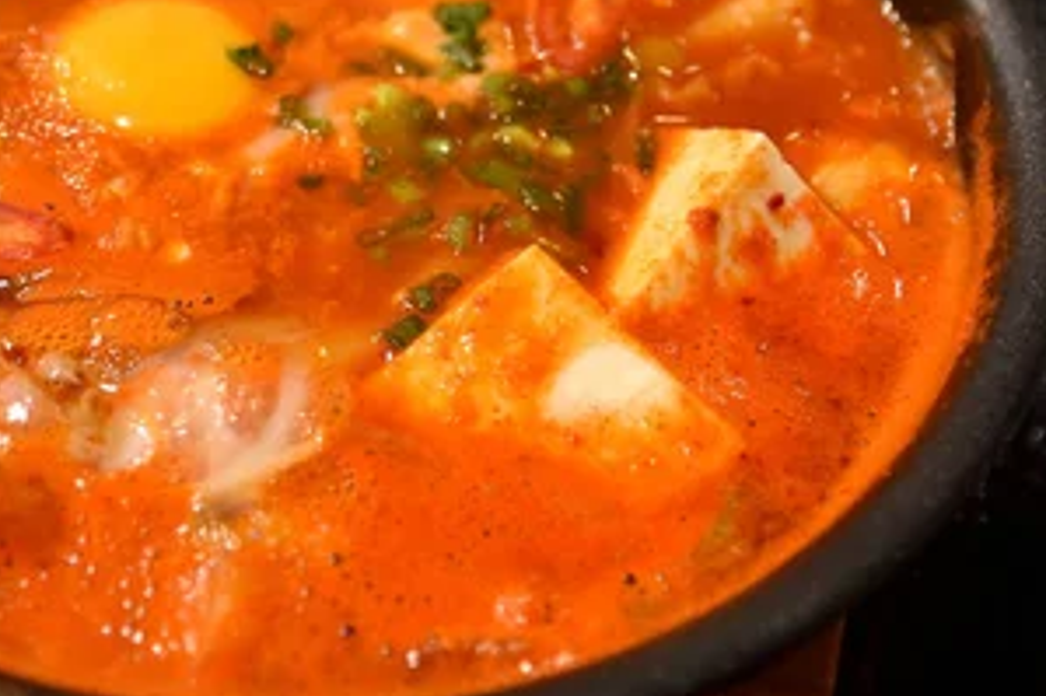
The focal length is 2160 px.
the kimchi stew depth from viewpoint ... 281mm.
